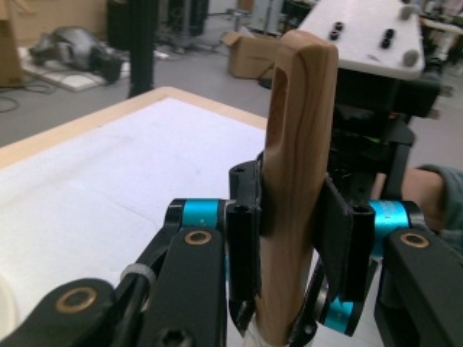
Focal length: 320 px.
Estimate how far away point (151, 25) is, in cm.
133.4
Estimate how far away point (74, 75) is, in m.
2.170
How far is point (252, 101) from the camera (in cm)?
253.4
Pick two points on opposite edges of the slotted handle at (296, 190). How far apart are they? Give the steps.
Actual span: about 1.6 cm
Edges: (263, 187), (319, 193)
Span in the image = sqrt((319 - 263)^2 + (193 - 187)^2) = 56 px
